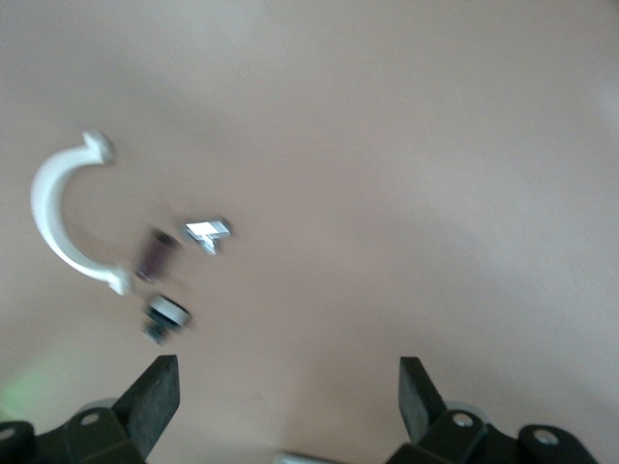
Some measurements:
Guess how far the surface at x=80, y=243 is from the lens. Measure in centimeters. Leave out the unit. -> 49.7
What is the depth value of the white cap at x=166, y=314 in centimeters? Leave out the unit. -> 49.1
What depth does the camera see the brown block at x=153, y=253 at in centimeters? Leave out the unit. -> 47.6
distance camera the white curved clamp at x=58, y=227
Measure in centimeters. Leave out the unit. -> 48.6
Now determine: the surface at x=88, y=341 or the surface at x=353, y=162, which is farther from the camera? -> surface at x=88, y=341
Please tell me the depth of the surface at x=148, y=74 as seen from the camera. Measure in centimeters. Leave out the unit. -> 43.4
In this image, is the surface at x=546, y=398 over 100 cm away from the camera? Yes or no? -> no
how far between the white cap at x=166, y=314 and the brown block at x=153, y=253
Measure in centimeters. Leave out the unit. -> 8.3
